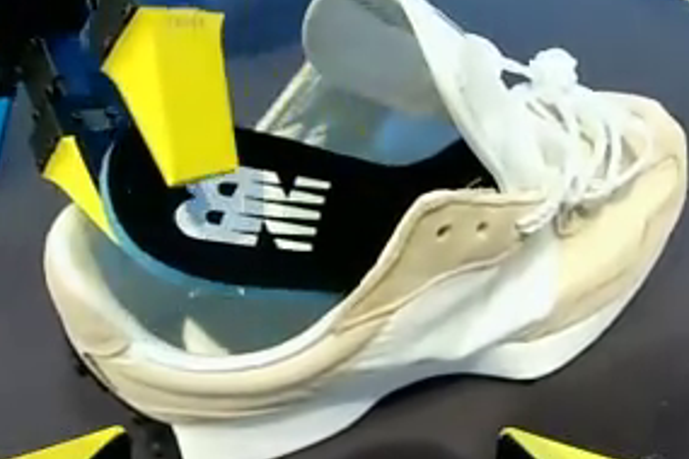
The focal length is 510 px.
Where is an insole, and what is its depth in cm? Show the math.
Location: (303, 218)
Opposite edges: (290, 288), (298, 143)
Apparent size = sqrt((298 - 290)^2 + (288 - 143)^2) = 145 px
True size: about 4.2 cm
Distance = focal length * true size / apparent size = 510 * 4.2 / 145 = 14.8 cm
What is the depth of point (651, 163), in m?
0.189
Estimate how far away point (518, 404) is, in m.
0.201
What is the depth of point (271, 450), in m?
0.196
